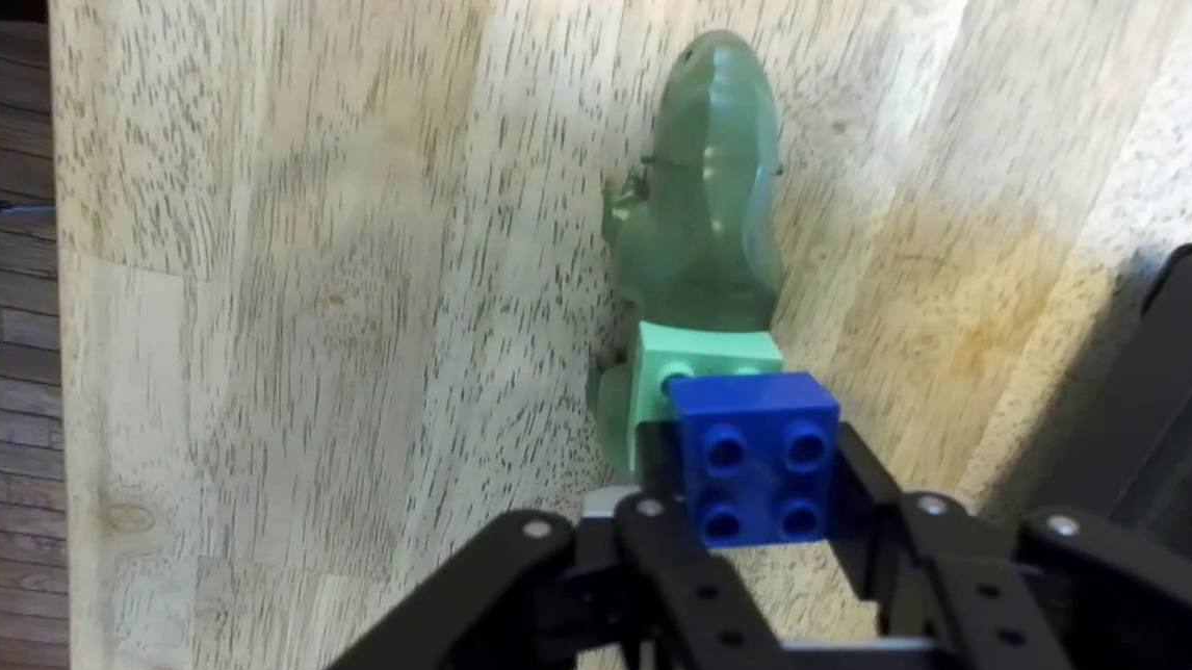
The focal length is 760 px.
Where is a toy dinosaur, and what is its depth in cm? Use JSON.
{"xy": [714, 208], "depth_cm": 17.6}
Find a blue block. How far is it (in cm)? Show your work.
Pixel: (753, 458)
Endpoints: (751, 374), (762, 545)
Size in pixels = √((762 − 751)² + (545 − 374)²) = 171 px
Physical size ≈ 3.5 cm
Distance from the camera = focal length × physical size ÷ size in pixels = 760 × 3.5 ÷ 171 = 15.6 cm
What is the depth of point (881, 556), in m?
0.131
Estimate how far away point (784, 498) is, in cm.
15.1
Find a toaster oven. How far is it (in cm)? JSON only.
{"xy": [1188, 416], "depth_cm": 21.2}
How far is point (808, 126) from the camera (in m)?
0.221
